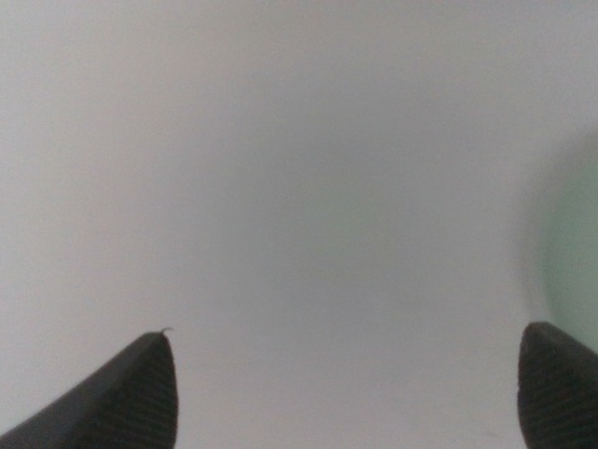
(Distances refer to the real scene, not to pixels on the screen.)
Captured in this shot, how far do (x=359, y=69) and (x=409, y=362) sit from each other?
7.85 inches

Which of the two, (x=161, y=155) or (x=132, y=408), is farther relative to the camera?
(x=161, y=155)

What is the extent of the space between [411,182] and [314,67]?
10.3 centimetres

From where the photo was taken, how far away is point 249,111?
0.378 m

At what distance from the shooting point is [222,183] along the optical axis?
1.198ft

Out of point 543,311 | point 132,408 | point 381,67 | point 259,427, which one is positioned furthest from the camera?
point 381,67

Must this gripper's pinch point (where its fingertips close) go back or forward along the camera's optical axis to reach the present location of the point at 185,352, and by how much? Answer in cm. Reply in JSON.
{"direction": "forward", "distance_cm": 22.0}

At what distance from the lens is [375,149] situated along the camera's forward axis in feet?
1.240

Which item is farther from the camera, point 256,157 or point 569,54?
point 569,54

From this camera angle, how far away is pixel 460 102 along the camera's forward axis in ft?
1.280

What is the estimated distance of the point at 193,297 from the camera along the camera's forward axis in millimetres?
347

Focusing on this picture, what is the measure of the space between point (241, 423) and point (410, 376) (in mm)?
105

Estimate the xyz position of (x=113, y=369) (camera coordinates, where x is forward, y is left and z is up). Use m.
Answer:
(0.100, 0.032, -0.025)

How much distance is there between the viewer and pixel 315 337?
1.134 feet

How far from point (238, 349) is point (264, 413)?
0.040m

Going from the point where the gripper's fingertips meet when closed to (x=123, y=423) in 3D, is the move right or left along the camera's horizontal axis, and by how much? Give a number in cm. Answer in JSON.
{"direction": "left", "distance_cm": 3.9}

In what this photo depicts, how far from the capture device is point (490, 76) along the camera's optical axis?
0.396 m

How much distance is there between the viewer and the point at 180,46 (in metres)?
0.383

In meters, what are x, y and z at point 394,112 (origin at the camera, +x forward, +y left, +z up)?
(0.385, -0.065, 0.077)

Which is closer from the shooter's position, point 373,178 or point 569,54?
point 373,178

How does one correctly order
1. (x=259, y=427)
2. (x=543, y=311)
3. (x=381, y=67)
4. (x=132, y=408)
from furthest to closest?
(x=381, y=67), (x=543, y=311), (x=259, y=427), (x=132, y=408)

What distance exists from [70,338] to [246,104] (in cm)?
18.1

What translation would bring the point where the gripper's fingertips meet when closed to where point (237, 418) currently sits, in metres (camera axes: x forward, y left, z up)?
(0.213, 0.046, -0.082)

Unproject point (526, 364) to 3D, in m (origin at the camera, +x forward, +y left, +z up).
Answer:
(0.113, -0.046, -0.028)

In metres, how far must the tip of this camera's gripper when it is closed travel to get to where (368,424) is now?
0.235

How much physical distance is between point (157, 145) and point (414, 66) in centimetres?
18.3

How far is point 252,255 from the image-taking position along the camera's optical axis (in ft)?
1.167
